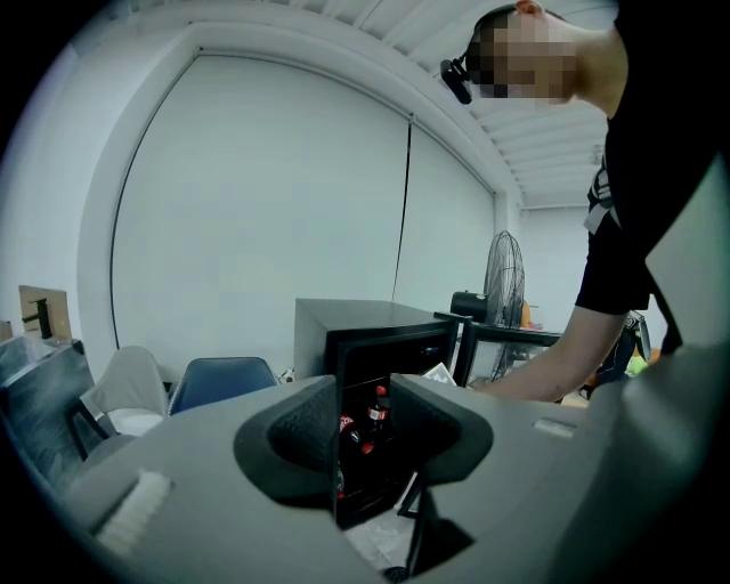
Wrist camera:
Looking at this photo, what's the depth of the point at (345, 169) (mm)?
About 911 mm.
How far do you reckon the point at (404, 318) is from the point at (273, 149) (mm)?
My estimate is 1032 mm.
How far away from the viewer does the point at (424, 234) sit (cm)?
Close to 131.6 cm.
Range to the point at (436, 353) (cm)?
Roughly 46.1 cm.
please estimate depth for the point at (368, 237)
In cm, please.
105.9 cm, roughly.
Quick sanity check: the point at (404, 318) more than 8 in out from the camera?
Yes
